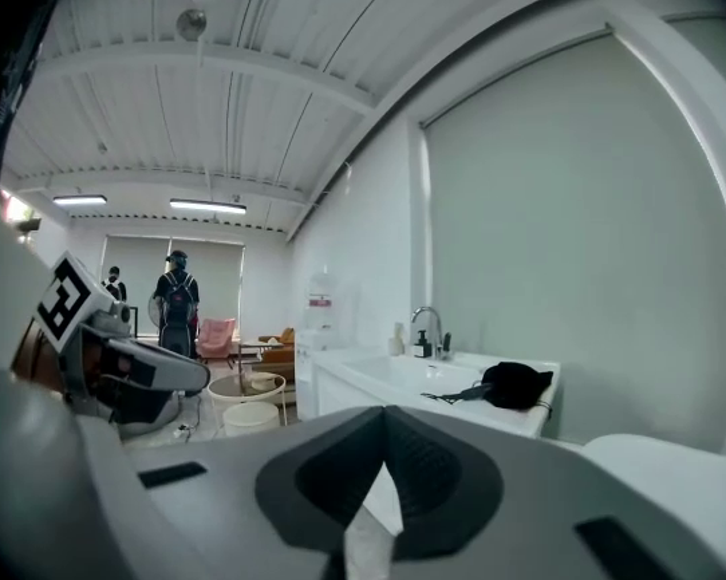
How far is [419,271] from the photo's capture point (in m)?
1.235

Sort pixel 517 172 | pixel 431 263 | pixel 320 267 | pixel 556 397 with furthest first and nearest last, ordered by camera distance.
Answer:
1. pixel 320 267
2. pixel 431 263
3. pixel 517 172
4. pixel 556 397

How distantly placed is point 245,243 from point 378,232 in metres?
3.891

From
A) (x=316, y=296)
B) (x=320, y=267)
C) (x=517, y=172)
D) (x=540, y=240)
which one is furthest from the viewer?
(x=320, y=267)

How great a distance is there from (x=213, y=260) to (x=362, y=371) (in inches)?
178.52

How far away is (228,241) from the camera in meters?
4.064

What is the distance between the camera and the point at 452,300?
1081mm

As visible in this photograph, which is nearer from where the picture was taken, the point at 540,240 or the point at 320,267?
the point at 540,240

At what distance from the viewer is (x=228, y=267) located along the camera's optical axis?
406.0 cm

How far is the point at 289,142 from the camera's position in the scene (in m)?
2.102

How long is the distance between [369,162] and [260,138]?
1.368 m

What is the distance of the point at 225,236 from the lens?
13.291ft

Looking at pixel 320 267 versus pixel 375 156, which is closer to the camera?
pixel 375 156

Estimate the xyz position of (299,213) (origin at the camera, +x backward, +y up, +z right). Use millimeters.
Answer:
(-3861, 1520, -1270)

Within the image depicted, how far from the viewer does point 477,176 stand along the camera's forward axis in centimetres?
100.6

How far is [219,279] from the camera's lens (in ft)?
12.919

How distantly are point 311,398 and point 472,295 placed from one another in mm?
1377

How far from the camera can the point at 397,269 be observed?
1320 mm

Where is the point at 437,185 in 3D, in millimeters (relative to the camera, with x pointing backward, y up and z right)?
(-1274, 736, 503)

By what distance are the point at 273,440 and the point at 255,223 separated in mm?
5070

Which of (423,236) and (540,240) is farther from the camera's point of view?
(423,236)

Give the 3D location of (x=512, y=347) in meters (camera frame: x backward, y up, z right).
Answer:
(-0.759, -0.257, 0.681)

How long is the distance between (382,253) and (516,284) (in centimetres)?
92.8
